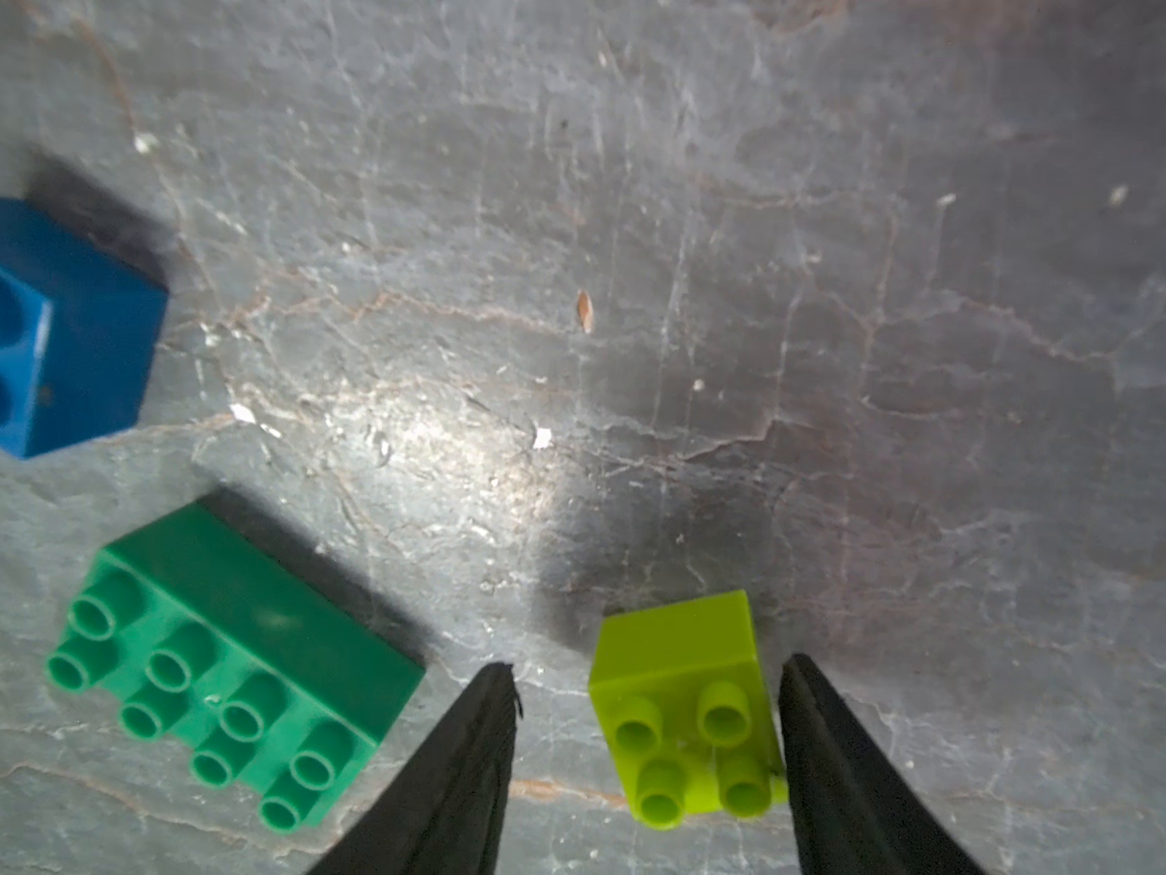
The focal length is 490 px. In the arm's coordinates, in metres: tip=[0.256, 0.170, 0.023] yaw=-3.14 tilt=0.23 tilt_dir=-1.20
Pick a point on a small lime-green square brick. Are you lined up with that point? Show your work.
Small lime-green square brick: at (681, 682)
Where the gripper would land: (645, 704)
Error right in the image: about 0.007 m
Error up in the image: about 0.012 m
Image right, in the arm's axes = (cos(yaw), sin(yaw)) = (cos(-3.14), sin(-3.14)) = (-1.000, -0.002)
Image up, in the arm's axes = (-sin(yaw), cos(yaw)) = (0.002, -1.000)
Move = error right * image right + error up * image up = 0.007 * (-1.000, -0.002) + 0.012 * (0.002, -1.000) = (-0.007, -0.012) m
Target = tip + move = (0.256, 0.170) + (-0.007, -0.012) = (0.249, 0.158) m
Length of the move = sqrt((-0.007)^2 + (-0.012)^2) = 0.014 m
Lined up (within 0.02 m)? 0.014 < 0.02, so yes
